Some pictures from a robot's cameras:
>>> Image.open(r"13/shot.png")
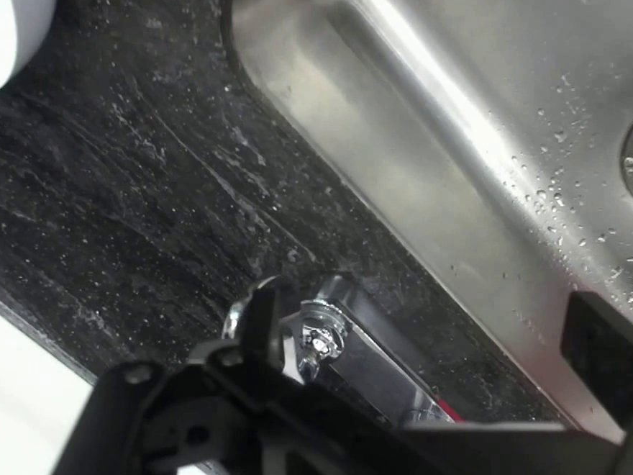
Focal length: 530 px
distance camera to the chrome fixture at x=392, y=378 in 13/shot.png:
32.2 cm
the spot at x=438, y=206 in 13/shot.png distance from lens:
32.4 cm
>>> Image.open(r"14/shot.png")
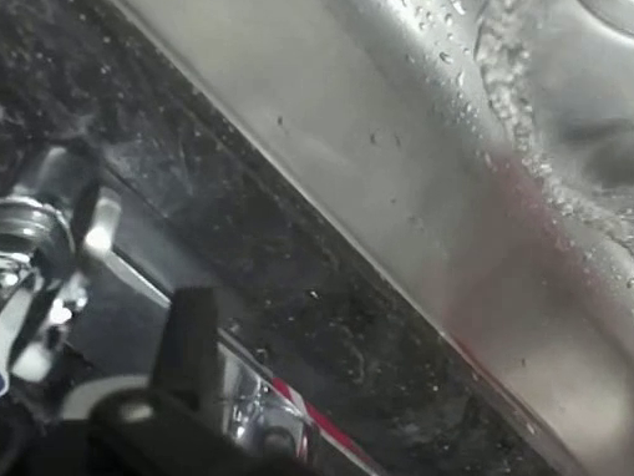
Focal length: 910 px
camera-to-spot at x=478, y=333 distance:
33.0 cm
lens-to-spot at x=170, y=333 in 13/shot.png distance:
31.5 cm
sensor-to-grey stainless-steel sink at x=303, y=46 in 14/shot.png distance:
31.0 cm
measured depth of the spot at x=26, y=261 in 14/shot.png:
24.5 cm
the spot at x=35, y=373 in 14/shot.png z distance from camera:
24.1 cm
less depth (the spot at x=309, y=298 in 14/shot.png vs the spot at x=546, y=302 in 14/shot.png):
the spot at x=309, y=298 in 14/shot.png
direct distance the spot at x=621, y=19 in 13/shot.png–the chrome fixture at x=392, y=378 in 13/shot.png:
24.8 cm
